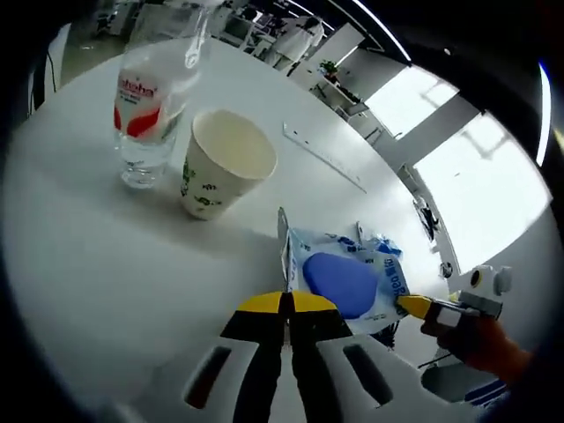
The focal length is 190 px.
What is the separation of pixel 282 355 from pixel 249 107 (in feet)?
1.299

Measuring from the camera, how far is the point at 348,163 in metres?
0.511

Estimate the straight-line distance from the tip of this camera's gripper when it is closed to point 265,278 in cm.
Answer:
5.4

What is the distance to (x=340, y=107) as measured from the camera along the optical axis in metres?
2.868

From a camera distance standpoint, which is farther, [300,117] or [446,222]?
[446,222]

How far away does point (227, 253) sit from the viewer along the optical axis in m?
0.162

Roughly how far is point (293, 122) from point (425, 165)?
2.717 meters

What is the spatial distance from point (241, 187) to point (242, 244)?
7.5cm

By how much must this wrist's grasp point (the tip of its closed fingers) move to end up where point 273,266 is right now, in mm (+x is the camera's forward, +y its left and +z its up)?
(61, 12, -8)

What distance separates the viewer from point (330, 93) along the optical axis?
3.257m

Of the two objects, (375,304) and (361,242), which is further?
(361,242)

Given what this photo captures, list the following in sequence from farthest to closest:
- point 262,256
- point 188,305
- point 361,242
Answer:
point 361,242, point 262,256, point 188,305

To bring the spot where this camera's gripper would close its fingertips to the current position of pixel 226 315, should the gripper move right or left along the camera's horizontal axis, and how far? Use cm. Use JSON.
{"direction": "left", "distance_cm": 4.8}

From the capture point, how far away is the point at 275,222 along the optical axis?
0.717 ft

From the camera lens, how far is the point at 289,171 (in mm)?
293

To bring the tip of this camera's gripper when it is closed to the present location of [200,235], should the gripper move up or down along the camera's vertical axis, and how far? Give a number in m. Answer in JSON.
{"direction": "up", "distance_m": 0.028}

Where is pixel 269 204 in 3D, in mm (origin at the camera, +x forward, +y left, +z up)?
(227, 22, 6)

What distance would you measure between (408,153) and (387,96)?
66.96 inches

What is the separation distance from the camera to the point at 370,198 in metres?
0.485

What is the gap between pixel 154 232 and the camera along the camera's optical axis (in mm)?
125

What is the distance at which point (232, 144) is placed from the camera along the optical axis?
5.50 inches

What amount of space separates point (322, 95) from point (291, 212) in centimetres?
429.1

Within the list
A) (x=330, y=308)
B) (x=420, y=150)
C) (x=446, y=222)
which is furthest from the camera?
(x=420, y=150)

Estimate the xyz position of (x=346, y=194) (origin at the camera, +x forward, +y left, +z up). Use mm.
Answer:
(389, -129, 34)

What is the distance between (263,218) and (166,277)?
12.3 cm

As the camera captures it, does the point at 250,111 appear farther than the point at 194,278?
Yes

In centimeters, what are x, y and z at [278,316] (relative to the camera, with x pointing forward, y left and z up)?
(8.0, 0.4, -5.2)
